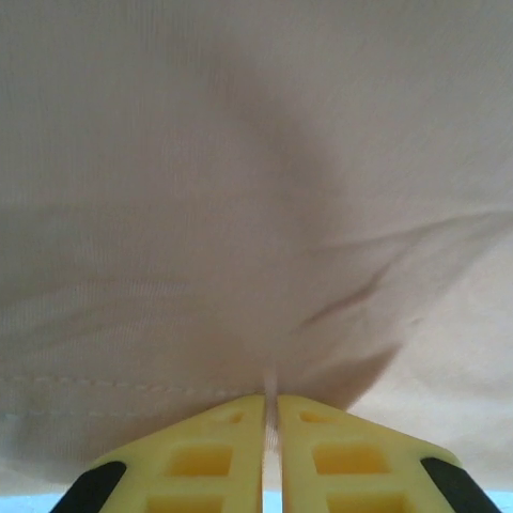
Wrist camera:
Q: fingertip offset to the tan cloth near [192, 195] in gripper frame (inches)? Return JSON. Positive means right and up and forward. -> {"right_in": -0.5, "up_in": 2.0, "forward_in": 0.0}
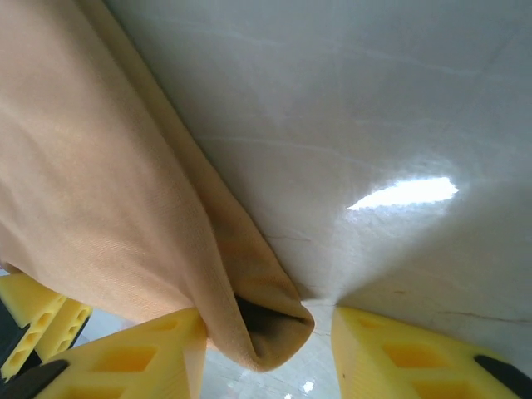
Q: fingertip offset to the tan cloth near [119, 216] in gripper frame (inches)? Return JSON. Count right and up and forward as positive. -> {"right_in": -1.7, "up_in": 1.0, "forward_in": 0.6}
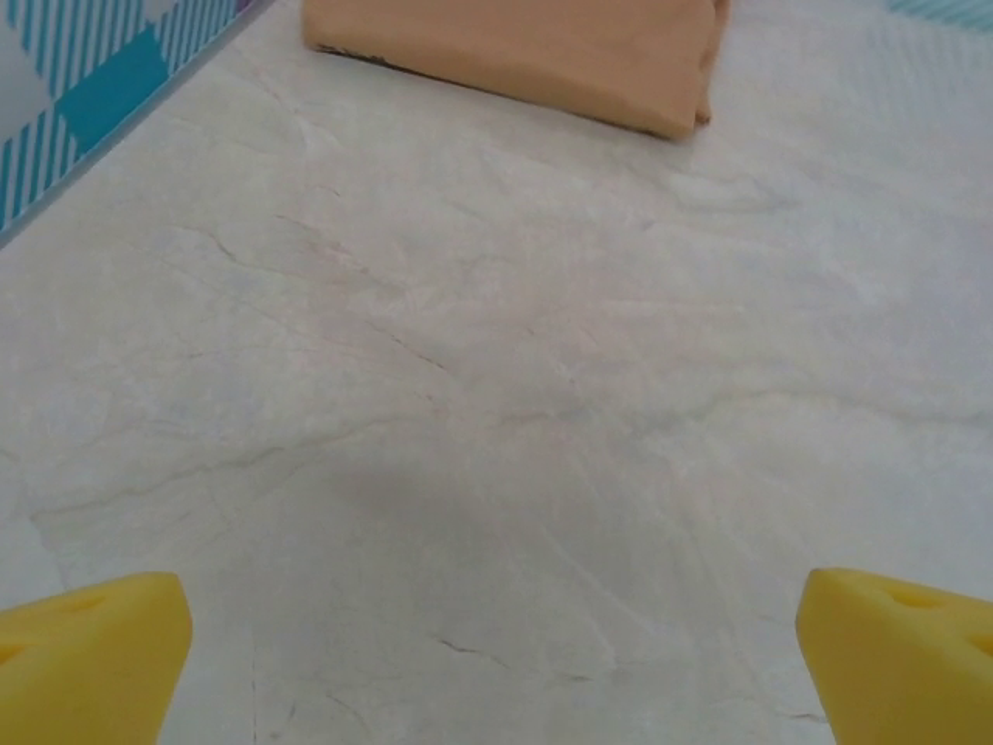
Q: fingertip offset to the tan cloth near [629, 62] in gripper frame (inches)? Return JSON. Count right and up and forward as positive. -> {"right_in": 3.0, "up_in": 3.2, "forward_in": 11.6}
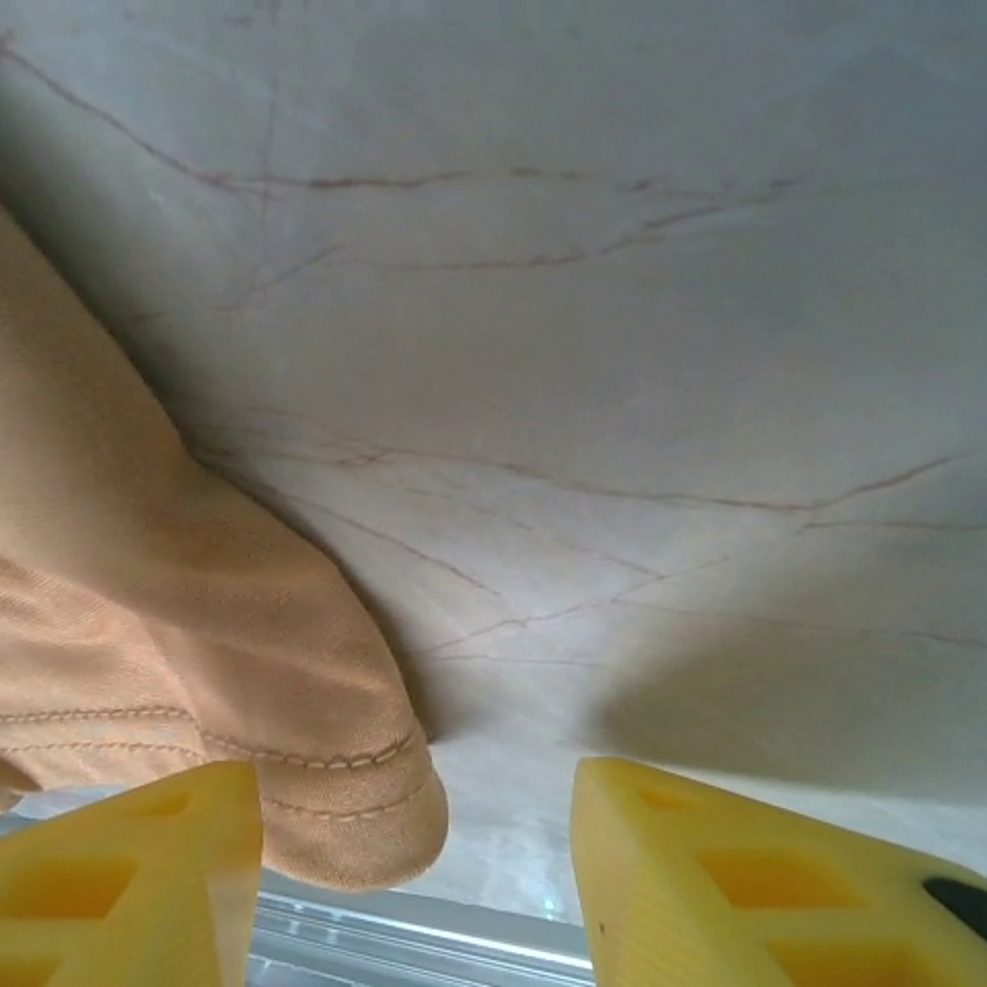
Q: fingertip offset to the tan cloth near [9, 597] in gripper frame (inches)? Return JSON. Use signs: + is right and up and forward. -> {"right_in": -1.9, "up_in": 0.8, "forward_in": 0.5}
